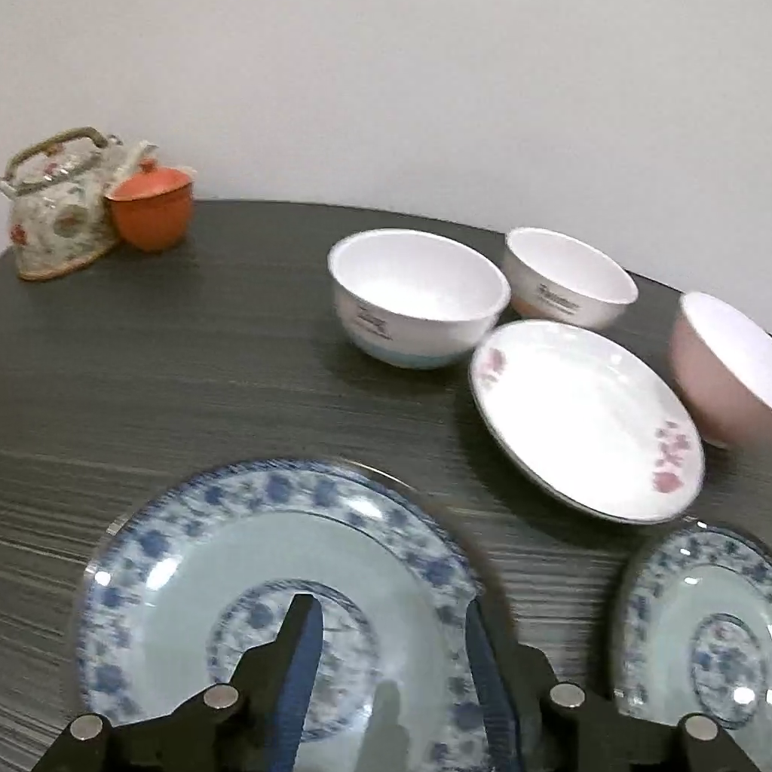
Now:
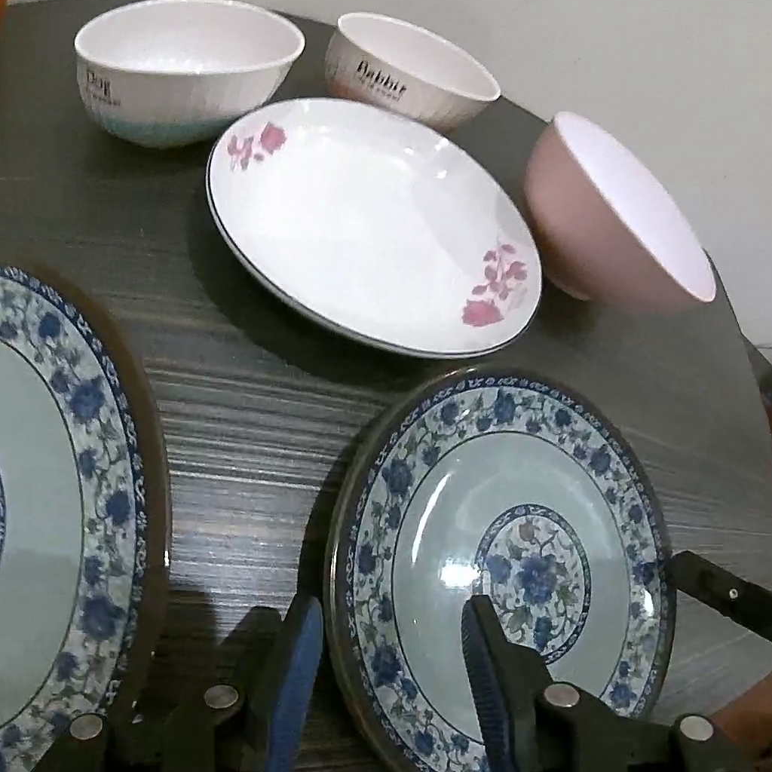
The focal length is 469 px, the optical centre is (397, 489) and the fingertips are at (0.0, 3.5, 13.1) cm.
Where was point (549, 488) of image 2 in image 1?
[728, 600]
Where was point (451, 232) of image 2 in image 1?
[631, 419]
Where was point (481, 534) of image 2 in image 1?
[690, 639]
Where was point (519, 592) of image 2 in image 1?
[720, 676]
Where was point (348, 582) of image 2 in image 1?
[625, 677]
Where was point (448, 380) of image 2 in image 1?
[660, 537]
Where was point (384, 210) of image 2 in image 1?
[586, 411]
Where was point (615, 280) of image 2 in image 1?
[745, 428]
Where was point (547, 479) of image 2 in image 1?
[727, 594]
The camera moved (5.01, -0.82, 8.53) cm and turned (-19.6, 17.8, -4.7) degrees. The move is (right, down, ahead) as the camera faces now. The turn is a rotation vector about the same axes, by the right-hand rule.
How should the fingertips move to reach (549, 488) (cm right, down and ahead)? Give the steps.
Same point in image 1: (728, 600)
Lens distortion: too large to triangulate
Depth ~ 21.2 cm
Right of the camera ~ 7.1 cm
Down from the camera ~ 0.0 cm
From the fingertips = (right, down, depth) - fingertips = (7.1, 0.0, 21.2) - (0.0, 3.5, 13.1) = (7.1, -3.5, 8.1) cm
Between the fingers? no
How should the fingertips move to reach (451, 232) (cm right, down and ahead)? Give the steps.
Same point in image 1: (631, 419)
Lens distortion: too large to triangulate
Depth ~ 22.6 cm
Right of the camera ~ 2.9 cm
Down from the camera ~ -13.9 cm
From the fingertips = (right, down, depth) - fingertips = (2.9, -13.9, 22.6) - (0.0, 3.5, 13.1) = (2.9, -17.4, 9.5) cm
Between the fingers? no
